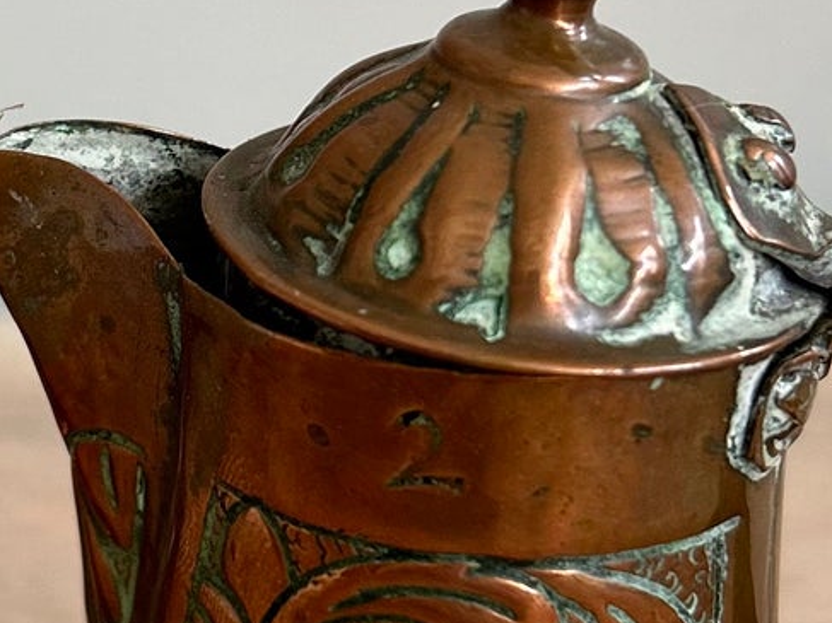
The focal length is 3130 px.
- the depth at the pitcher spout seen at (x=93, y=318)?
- 25.9 cm
